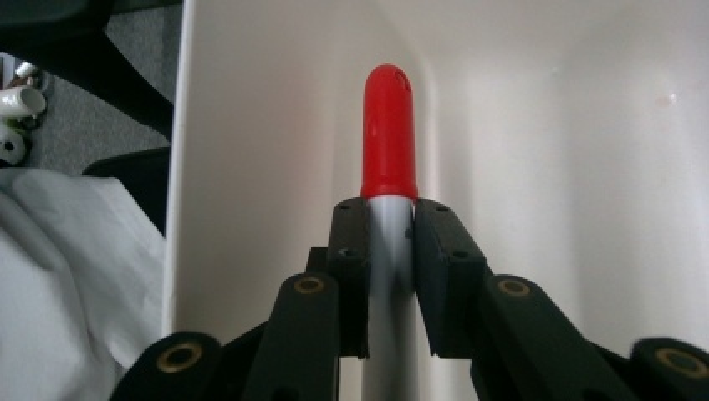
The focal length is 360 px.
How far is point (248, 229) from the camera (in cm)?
8.7
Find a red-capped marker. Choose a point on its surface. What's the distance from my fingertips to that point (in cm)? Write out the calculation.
Where the fingertips would meet: at (383, 221), depth ~ 11.2 cm
Red-capped marker: at (388, 151), depth ~ 11.3 cm
Forward = object depth - fingertip depth = 11.3 - 11.2 = 0.1 cm
Right of the fingertips ~ 0.2 cm
Down from the fingertips ~ -2.2 cm
Straight-line distance = sqrt(forward**2 + right**2 + down**2) = sqrt(0.1**2 + 0.2**2 + (-2.2)**2) = 2.2 cm
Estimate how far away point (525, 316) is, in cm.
6.0
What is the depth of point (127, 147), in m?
1.08
